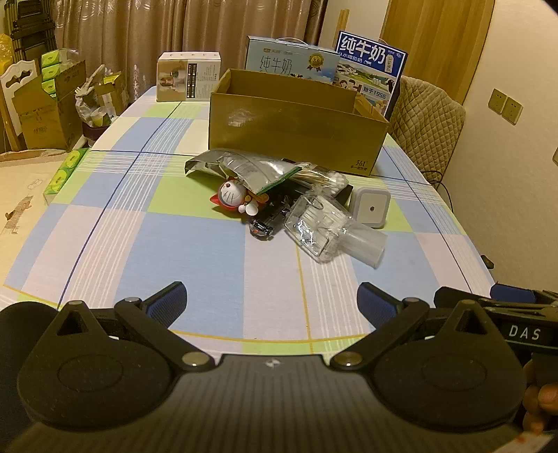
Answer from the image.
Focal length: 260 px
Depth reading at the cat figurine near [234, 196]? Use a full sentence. The depth of the cat figurine near [234, 196] is 34.5 centimetres.
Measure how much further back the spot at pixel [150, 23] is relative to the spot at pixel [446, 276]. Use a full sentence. The spot at pixel [150, 23] is more remote from the camera than the spot at pixel [446, 276] by 75.7 centimetres.
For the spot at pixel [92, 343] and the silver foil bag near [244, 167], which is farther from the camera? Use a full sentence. From the camera's viewpoint, the farther of the spot at pixel [92, 343] and the silver foil bag near [244, 167] is the silver foil bag near [244, 167].
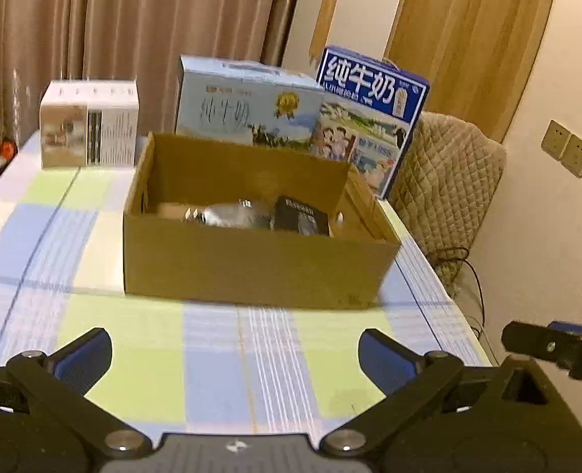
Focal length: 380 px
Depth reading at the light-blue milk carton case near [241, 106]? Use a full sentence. The depth of the light-blue milk carton case near [241, 106] is 64.4 centimetres.
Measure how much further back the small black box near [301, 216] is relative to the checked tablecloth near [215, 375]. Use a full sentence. The small black box near [301, 216] is more remote from the camera than the checked tablecloth near [215, 375] by 13.4 centimetres.
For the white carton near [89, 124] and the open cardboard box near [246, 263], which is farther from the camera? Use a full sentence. From the camera's viewpoint, the farther of the white carton near [89, 124] and the open cardboard box near [246, 263] is the white carton.
